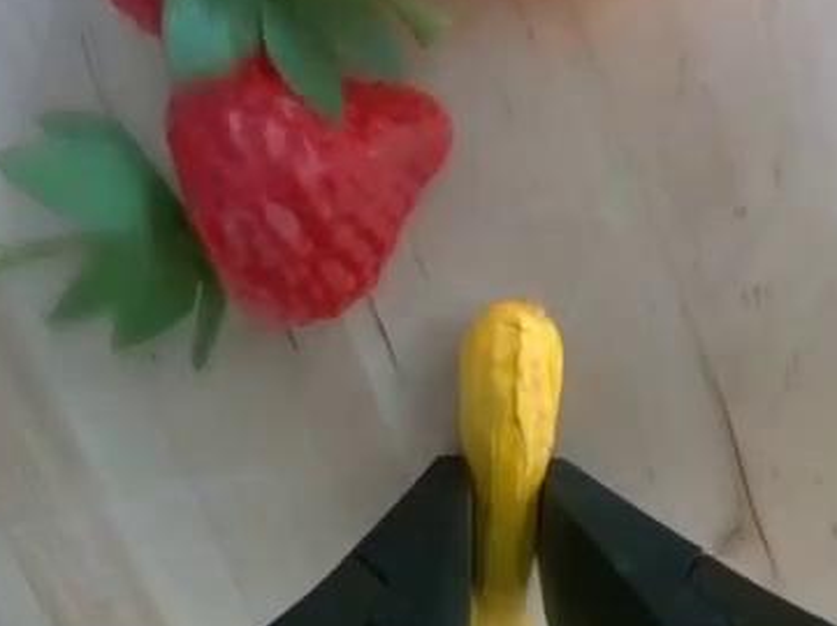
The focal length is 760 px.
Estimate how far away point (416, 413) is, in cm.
10.9
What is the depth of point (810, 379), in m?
0.106
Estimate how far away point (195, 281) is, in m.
0.090
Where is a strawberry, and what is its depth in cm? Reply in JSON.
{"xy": [300, 182], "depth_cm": 7.6}
